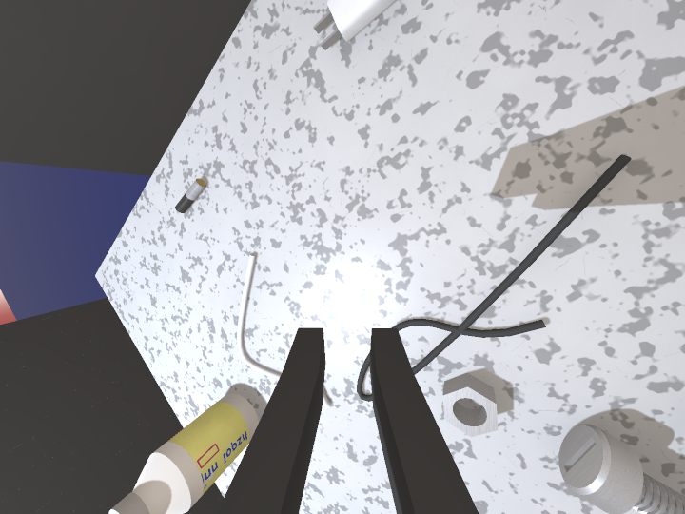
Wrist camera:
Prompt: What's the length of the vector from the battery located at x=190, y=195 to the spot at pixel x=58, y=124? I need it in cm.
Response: 34 cm

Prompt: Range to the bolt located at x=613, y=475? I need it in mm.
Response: 132 mm

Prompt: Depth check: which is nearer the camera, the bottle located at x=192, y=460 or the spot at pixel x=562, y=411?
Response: The spot at pixel x=562, y=411

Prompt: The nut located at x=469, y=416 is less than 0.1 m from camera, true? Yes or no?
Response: No

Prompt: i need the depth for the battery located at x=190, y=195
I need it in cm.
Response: 26 cm

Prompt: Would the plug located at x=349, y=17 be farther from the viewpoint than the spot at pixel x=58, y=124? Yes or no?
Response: No

